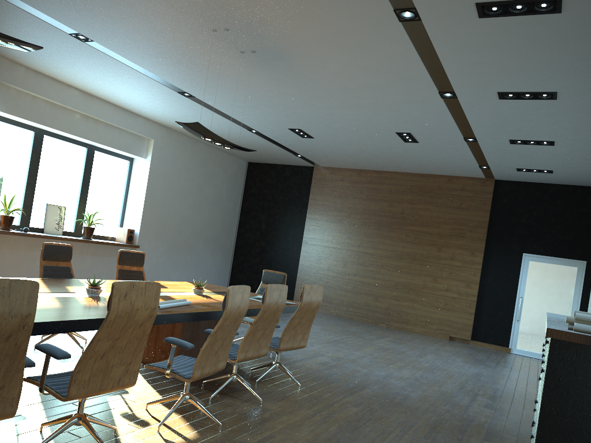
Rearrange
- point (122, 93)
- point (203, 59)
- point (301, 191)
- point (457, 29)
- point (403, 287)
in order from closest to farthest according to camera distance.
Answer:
1. point (457, 29)
2. point (203, 59)
3. point (122, 93)
4. point (403, 287)
5. point (301, 191)

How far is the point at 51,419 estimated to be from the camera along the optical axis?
3.63m

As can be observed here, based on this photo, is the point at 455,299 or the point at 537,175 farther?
the point at 455,299

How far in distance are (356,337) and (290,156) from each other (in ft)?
16.1

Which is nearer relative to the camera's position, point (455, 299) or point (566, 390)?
point (566, 390)

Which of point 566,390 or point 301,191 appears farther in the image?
point 301,191

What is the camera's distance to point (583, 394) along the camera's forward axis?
2.94m

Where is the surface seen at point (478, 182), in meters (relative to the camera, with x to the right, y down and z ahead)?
(4.09, -1.40, 11.44)

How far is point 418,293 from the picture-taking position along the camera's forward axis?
1183 cm

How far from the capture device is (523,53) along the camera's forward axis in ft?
16.5

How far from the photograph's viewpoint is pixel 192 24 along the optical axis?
556 cm

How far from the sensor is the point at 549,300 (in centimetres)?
1074

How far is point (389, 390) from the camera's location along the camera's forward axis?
6.03 m

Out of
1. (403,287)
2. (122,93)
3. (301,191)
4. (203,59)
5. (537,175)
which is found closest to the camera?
(203,59)

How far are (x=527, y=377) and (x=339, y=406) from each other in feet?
15.4

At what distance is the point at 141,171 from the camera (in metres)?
11.1

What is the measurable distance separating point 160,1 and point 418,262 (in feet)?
27.8

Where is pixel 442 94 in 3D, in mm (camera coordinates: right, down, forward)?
(1876, -1920, 6529)

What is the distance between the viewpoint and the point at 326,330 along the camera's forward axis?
10036 millimetres

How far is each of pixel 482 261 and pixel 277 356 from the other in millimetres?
7254

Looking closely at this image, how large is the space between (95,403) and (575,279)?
32.3 ft

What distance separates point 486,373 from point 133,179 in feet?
26.4

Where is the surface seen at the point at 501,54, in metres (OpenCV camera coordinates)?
(2.06, -1.91, 5.11)
